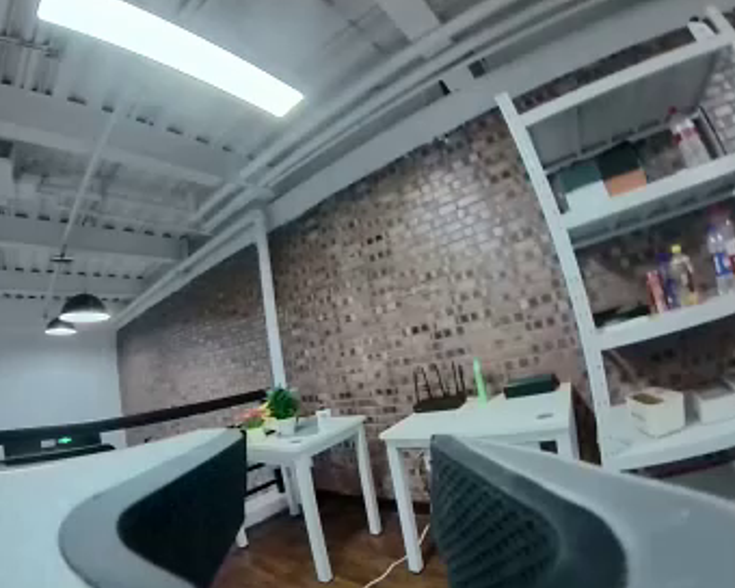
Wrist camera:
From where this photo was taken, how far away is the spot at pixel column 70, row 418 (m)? 4.279 metres or so.
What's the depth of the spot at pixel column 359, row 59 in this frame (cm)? That's 186.3 centimetres.
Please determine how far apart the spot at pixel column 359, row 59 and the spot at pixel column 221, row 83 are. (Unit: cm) I get 107.1 centimetres.
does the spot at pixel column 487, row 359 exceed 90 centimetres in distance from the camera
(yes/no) Yes
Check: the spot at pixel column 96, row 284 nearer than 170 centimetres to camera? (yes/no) No
